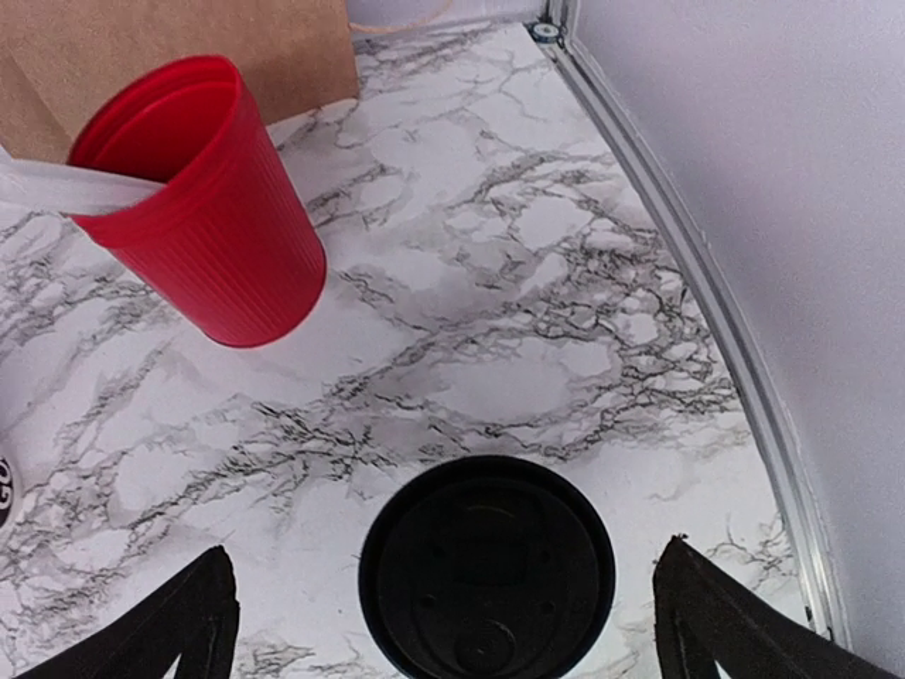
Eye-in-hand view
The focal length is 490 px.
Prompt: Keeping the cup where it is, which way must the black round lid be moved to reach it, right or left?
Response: left

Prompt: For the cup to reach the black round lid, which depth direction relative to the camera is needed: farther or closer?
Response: closer

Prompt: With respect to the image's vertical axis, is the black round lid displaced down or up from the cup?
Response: down

